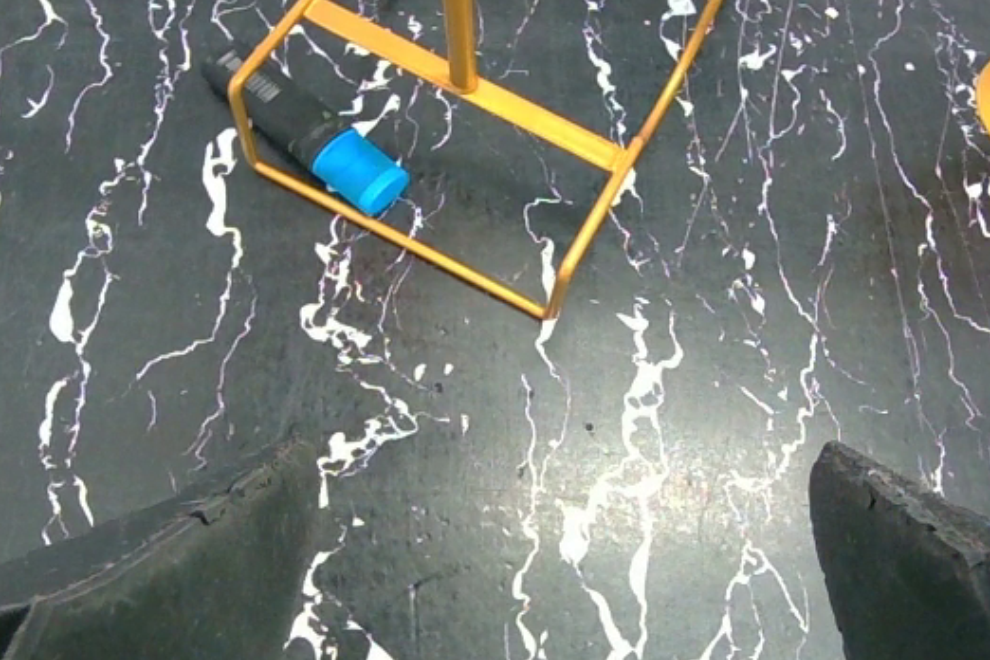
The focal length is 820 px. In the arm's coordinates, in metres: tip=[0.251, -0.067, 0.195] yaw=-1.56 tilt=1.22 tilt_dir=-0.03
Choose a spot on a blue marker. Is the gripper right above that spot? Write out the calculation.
Blue marker: pixel (291, 116)
Where the gripper would land: (512, 561)
Gap right in the picture ~ -0.101 m
Gap up in the picture ~ 0.183 m
Picture right, in the arm's axes = (cos(yaw), sin(yaw)) = (cos(-1.56), sin(-1.56)) = (0.011, -1.000)
Picture up, in the arm's axes = (-sin(yaw), cos(yaw)) = (1.000, 0.011)
Move = gap right * picture right + gap up * picture up = -0.101 * (0.011, -1.000) + 0.183 * (1.000, 0.011) = (0.182, 0.103) m
Target = tip + move = (0.251, -0.067) + (0.182, 0.103) = (0.433, 0.036) m
Distance to move = sqrt(0.182**2 + 0.103**2) = 0.209 m
Lined up (within 0.02 m)? 0.209 >= 0.02, so no
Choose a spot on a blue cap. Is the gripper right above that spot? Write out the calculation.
Blue cap: pixel (357, 171)
Where the gripper would land: (512, 561)
Gap right in the picture ~ -0.070 m
Gap up in the picture ~ 0.159 m
Picture right, in the arm's axes = (cos(yaw), sin(yaw)) = (cos(-1.56), sin(-1.56)) = (0.011, -1.000)
Picture up, in the arm's axes = (-sin(yaw), cos(yaw)) = (1.000, 0.011)
Move = gap right * picture right + gap up * picture up = -0.070 * (0.011, -1.000) + 0.159 * (1.000, 0.011) = (0.158, 0.072) m
Target = tip + move = (0.251, -0.067) + (0.158, 0.072) = (0.409, 0.005) m
Distance to move = sqrt(0.158**2 + 0.072**2) = 0.174 m
Lined up (within 0.02 m)? 0.174 >= 0.02, so no
